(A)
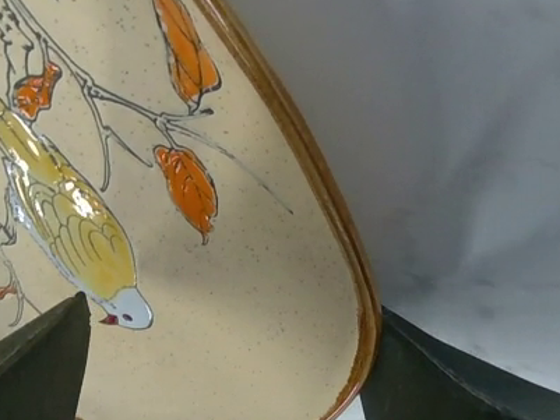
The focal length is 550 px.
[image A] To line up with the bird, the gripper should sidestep left.
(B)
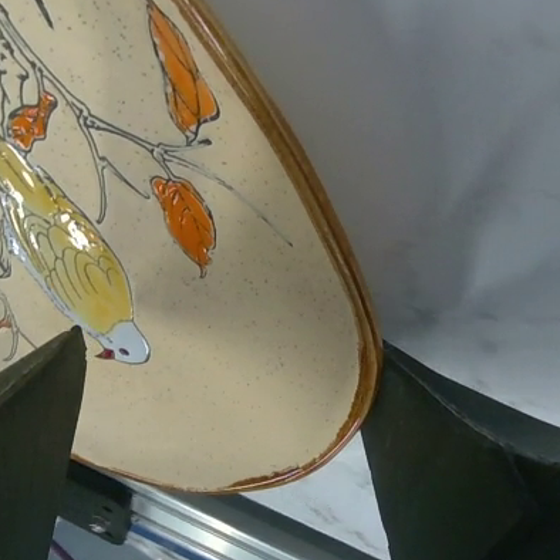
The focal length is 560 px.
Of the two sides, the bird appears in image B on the left.
